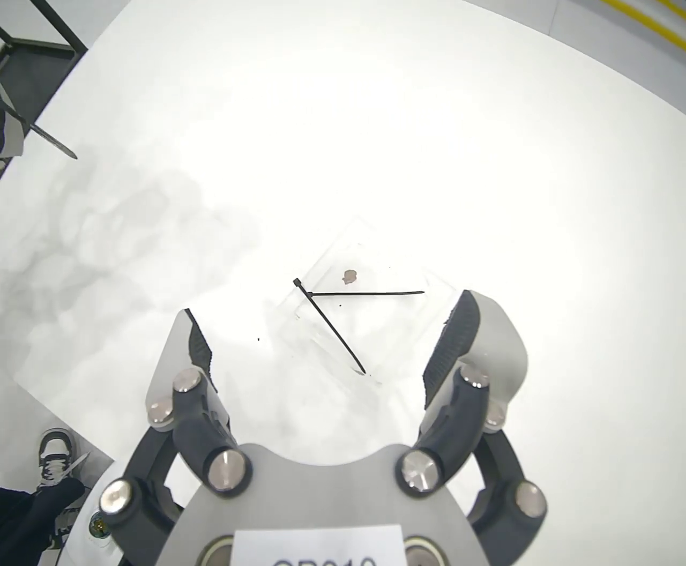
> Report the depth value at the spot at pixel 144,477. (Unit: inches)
Roughly 2.7 inches.
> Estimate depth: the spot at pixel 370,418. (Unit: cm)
That's 21.3 centimetres.
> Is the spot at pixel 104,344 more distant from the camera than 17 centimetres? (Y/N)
Y
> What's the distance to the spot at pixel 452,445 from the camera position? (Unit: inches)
Approximately 2.6 inches.
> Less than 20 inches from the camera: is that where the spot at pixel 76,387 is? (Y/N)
Y
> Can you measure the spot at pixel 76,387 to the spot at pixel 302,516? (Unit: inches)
Roughly 11.5 inches.
